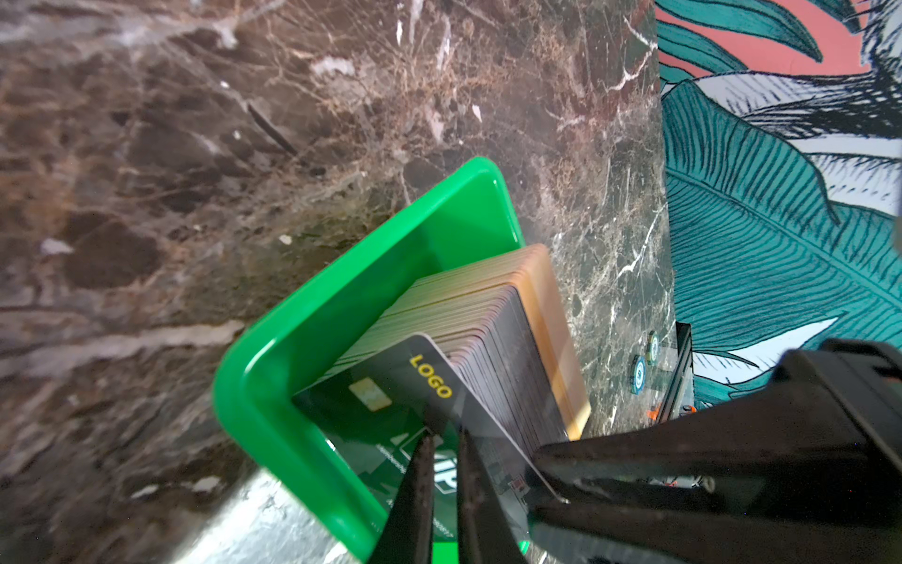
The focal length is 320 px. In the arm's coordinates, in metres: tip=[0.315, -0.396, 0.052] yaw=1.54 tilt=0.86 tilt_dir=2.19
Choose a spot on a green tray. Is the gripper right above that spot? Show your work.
Green tray: at (480, 220)
Where the gripper would land: (372, 414)
Error right in the image: about 0.026 m
Error up in the image: about 0.068 m
Image right, in the arm's axes = (cos(yaw), sin(yaw)) = (cos(1.54), sin(1.54)) = (0.031, 1.000)
Image up, in the arm's axes = (-sin(yaw), cos(yaw)) = (-1.000, 0.031)
Move = error right * image right + error up * image up = 0.026 * (0.031, 1.000) + 0.068 * (-1.000, 0.031) = (-0.067, 0.028) m
New position = tip + move = (0.315, -0.396) + (-0.067, 0.028) = (0.248, -0.368) m
Distance to move = sqrt((-0.067)^2 + 0.028^2) = 0.073 m
Lined up (within 0.02 m)? 0.073 >= 0.02, so no
